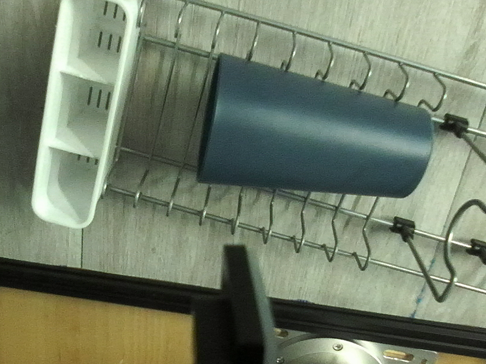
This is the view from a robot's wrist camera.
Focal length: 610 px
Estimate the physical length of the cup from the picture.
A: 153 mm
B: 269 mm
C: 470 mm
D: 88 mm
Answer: A
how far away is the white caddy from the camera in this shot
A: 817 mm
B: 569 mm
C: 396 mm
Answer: C
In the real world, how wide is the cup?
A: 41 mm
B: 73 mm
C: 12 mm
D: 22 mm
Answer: B
